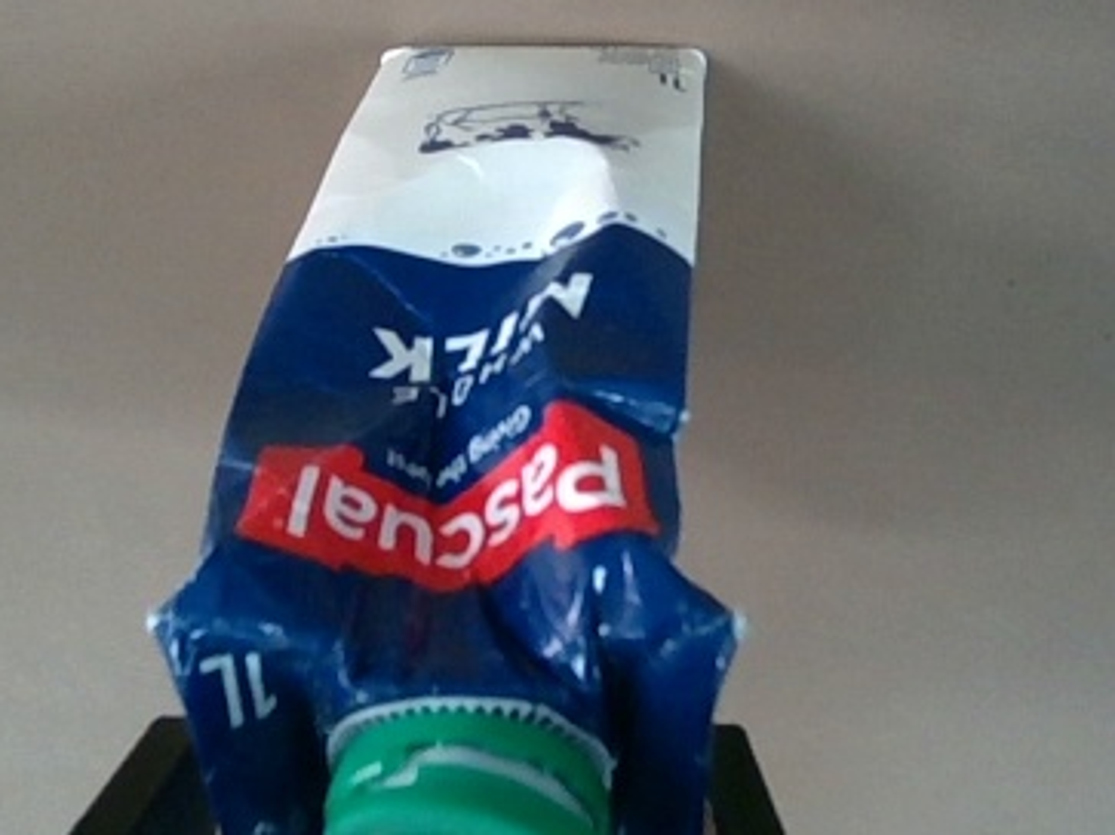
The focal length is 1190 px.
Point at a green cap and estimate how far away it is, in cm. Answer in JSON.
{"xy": [471, 805], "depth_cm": 11.6}
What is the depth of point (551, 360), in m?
0.148
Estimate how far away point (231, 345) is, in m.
0.323
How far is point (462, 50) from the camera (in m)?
0.265
